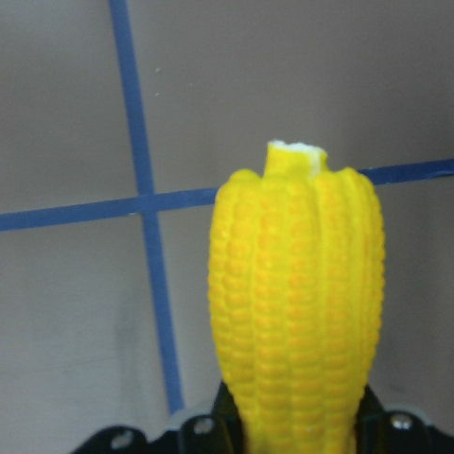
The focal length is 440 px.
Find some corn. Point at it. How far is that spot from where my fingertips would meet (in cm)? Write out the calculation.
Where the fingertips would meet: pixel (290, 386), depth ~ 16.0 cm
Corn: pixel (296, 246), depth ~ 11.3 cm
Forward = object depth - fingertip depth = 11.3 - 16.0 = -4.7 cm
Right of the fingertips ~ -0.2 cm
Down from the fingertips ~ -5.3 cm
Total distance = sqrt(forward**2 + right**2 + down**2) = sqrt((-4.7)**2 + (-0.2)**2 + (-5.3)**2) = 7.1 cm
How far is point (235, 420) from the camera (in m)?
0.120
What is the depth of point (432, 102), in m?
0.244
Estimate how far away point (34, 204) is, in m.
0.250
